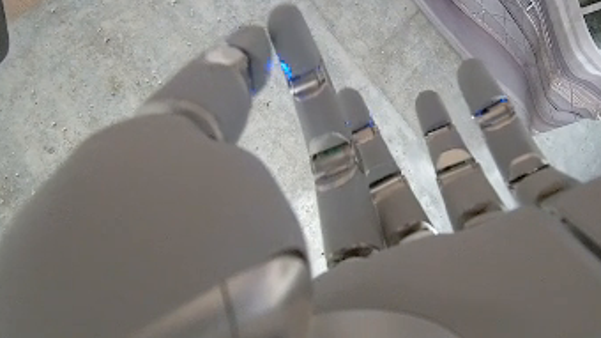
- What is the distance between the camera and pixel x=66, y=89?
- 77.1 cm
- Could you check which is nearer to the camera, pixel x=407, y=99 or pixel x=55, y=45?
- pixel x=55, y=45
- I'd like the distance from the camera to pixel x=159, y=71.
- 81.0 cm
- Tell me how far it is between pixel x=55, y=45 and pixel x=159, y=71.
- 17.6 cm
